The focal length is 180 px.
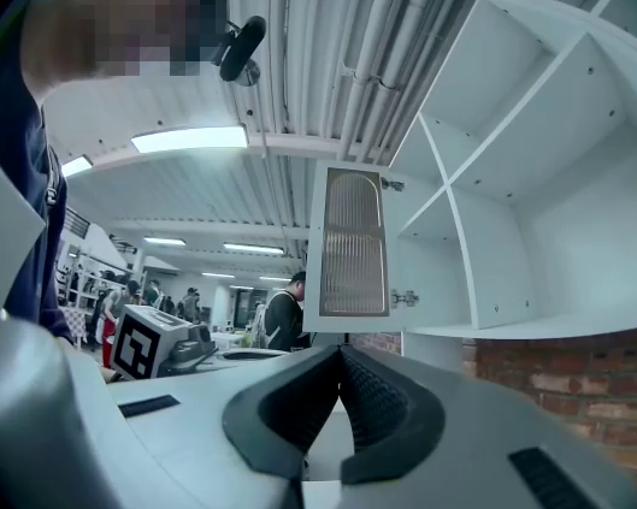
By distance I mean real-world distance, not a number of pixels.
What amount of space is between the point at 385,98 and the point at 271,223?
2.82 m

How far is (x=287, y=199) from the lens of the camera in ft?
8.55

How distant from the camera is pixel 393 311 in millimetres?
506

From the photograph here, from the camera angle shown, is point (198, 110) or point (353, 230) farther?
point (198, 110)

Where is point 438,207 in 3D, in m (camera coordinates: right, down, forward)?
(0.313, -0.124, 0.405)

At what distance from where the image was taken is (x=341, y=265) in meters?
0.56

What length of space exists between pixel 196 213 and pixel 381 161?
128.99 inches

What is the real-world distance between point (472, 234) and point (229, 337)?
355.0 cm

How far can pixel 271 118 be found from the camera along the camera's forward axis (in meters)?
1.42

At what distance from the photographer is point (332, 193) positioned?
64.0 cm

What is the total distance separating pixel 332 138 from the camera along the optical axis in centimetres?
157.3

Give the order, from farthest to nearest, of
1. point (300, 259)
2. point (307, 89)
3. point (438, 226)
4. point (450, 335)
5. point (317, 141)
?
point (300, 259)
point (317, 141)
point (307, 89)
point (438, 226)
point (450, 335)

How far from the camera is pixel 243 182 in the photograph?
7.562ft

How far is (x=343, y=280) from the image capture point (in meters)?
0.54

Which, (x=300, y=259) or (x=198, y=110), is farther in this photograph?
(x=300, y=259)

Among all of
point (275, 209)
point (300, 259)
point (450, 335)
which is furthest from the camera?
point (300, 259)

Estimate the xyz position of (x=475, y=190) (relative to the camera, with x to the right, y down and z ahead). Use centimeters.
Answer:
(35.4, -14.6, 31.1)

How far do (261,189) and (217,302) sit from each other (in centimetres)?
323.0

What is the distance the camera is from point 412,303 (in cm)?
51.3

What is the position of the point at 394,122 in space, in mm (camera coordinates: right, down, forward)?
(497, -913, 1002)

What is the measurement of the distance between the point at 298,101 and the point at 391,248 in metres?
1.50

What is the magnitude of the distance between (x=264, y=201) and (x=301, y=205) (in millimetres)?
579

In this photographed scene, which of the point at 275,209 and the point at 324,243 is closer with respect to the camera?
the point at 324,243
